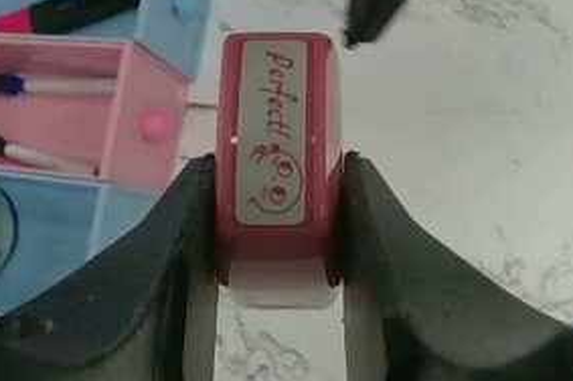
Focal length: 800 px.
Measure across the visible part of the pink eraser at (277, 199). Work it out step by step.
Actual span ≈ 4.5 cm
Opposite edges: (276, 305), (281, 33)
Span in pixels = √((281 - 276)² + (305 - 33)²) = 272 px
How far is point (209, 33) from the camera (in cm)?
49.6
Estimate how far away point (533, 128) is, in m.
0.422
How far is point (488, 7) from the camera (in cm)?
44.9
